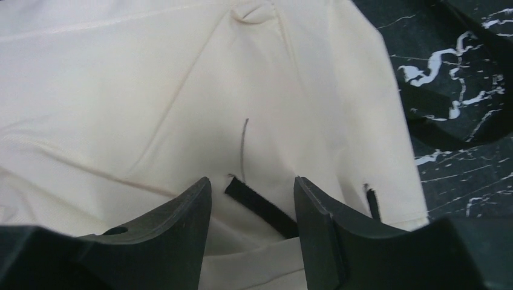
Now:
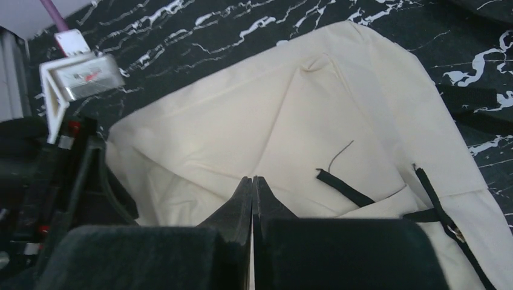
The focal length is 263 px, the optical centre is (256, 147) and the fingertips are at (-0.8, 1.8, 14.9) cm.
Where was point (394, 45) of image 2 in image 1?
[359, 14]
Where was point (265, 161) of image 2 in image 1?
[155, 150]
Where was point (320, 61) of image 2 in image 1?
[262, 12]
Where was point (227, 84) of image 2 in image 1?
[109, 11]
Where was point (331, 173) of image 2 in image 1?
[247, 183]
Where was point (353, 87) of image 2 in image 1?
[300, 59]
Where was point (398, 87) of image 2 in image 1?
[355, 72]
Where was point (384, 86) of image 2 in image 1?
[339, 67]
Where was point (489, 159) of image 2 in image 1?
[424, 175]
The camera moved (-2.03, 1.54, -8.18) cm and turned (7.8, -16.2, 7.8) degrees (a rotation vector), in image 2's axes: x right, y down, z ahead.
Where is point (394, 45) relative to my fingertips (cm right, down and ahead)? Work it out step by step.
In image 1: (359, 14)
Lens distortion: small
Without the rotation = (359, 14) rotated by (-7.8, 16.2, -7.8) degrees = (427, 21)
Parallax in x = 427 - 394 = 33 px
Pixels from centre = 427 - 256 = 171 px
Depth = (focal length × move right - pixels from centre × move ahead) / parallax = (263 × (-2.03) - 171 × (-8.18)) / 33 = (-533.89 - (-1398.78)) / 33 = 864.89 / 33 = 26.2 cm
Right of the camera ≈ 13.9 cm
Down from the camera ≈ -10.3 cm
From the fingertips = (right, down, depth) - fingertips = (13.9, -10.3, 26.2) - (-0.8, 1.8, 14.9) = (14.7, -12.1, 11.3) cm
If I closed now, would that point be between the fingertips? no
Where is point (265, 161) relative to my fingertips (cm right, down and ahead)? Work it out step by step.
In image 1: (155, 150)
Lens distortion: small
Without the rotation = (155, 150) rotated by (-7.8, 16.2, -7.8) degrees = (237, 193)
Parallax in y = 193 - 161 = 32 px
Pixels from centre = 193 - 147 = 46 px
Depth = (focal length × move down - pixels from centre × move ahead) / parallax = (263 × 1.54 - 46 × (-8.18)) / 32 = (405.02 - (-376.28)) / 32 = 781.3 / 32 = 24.4 cm
Right of the camera = (x - centre x) × depth / focal length = (265 - 256) × 24.4 / 263 = 0.8 cm
Down from the camera = (y - centre y) × depth / focal length = (161 - 147) × 24.4 / 263 = 1.3 cm
From the fingertips = (right, down, depth) - fingertips = (0.8, 1.3, 24.4) - (-0.8, 1.8, 14.9) = (1.6, -0.5, 9.5) cm
If I closed now, would that point be between the fingertips? no
